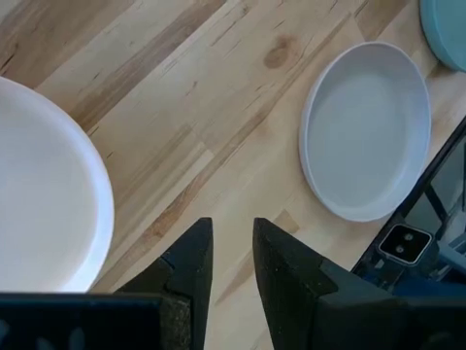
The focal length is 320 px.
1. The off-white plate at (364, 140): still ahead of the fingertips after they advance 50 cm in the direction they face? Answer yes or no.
no
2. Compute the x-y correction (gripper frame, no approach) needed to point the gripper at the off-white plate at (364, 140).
Move 16.4 cm right and 2.5 cm down.
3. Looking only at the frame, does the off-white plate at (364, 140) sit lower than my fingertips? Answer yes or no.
No.
